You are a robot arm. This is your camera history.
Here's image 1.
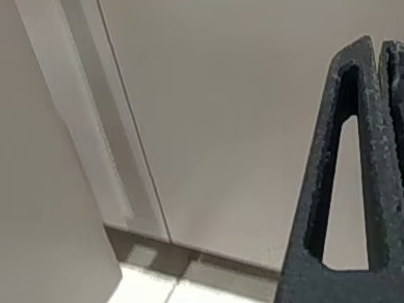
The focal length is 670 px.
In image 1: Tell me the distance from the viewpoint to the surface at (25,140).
Approx. 684 mm
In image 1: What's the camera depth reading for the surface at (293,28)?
Approx. 587 mm
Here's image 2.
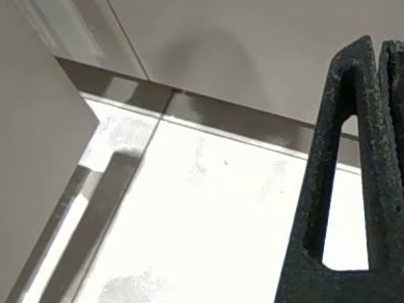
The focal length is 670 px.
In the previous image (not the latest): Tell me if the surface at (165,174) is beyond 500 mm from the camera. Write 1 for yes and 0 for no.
1
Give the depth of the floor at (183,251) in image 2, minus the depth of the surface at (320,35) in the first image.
270 mm
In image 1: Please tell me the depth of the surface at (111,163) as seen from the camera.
Approx. 868 mm
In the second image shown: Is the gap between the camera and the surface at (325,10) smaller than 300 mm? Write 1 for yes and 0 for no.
0
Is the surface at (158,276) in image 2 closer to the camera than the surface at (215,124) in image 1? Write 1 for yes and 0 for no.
0
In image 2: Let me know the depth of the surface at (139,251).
Approx. 865 mm
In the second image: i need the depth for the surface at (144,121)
Approx. 915 mm
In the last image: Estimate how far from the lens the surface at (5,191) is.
Approx. 705 mm
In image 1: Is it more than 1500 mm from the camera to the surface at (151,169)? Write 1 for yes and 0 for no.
0
